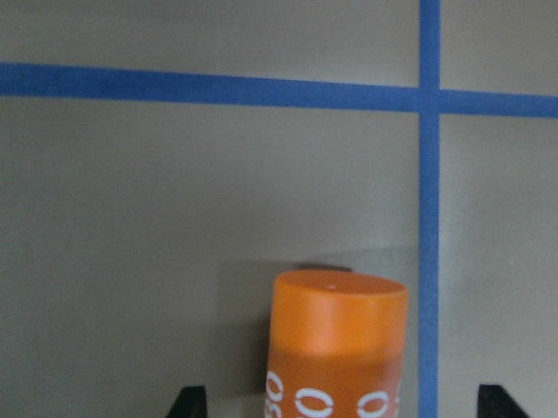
the orange cylinder at (338, 347) lateral offset from the gripper axis = 0.4 cm to the left
Own-frame vertical gripper shift toward the orange cylinder at (338, 347) = up
